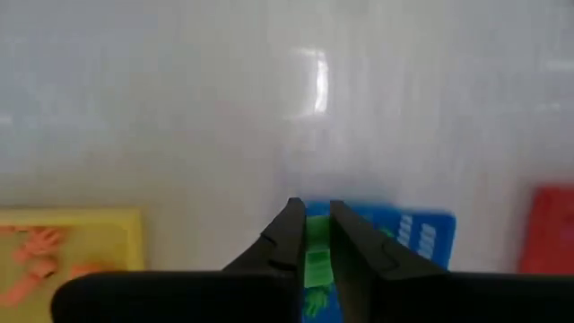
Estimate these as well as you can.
[request] Estimate depth: the spot at pixel (266,202).
[reply] about 211mm
[request] Point to the blue basket, then give the depth in millimetres.
[reply] (408,235), 210mm
[request] Depth to the small green trinket at (316,260), please.
[reply] about 94mm
[request] Straight-line distance, the spot at pixel (268,129) to the spot at pixel (56,74)?
[reply] about 137mm
